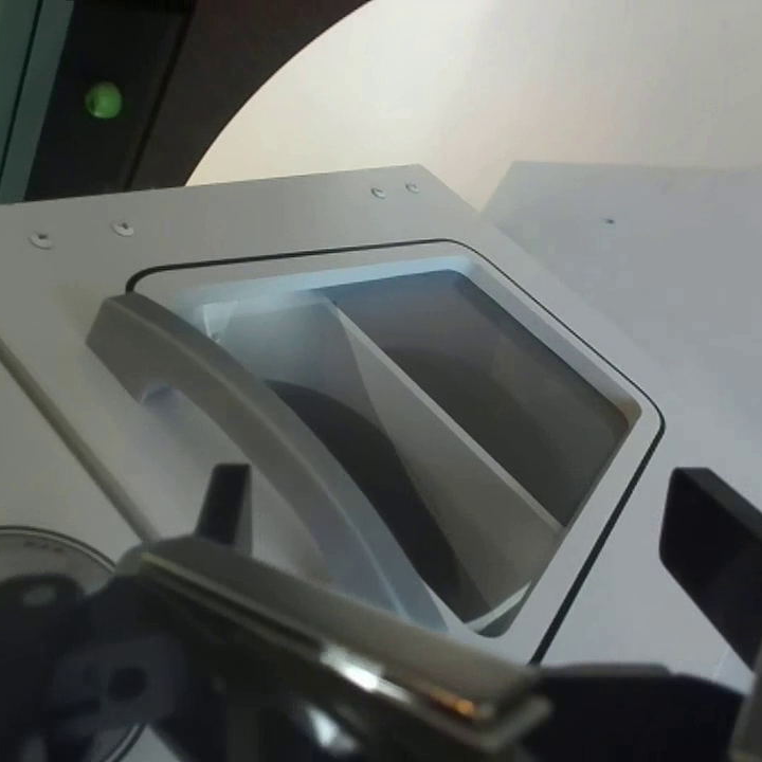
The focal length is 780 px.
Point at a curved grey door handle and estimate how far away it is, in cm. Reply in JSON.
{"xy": [158, 352], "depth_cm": 20.7}
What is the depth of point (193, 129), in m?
1.71
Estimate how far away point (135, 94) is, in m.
1.72
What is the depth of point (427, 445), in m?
0.30
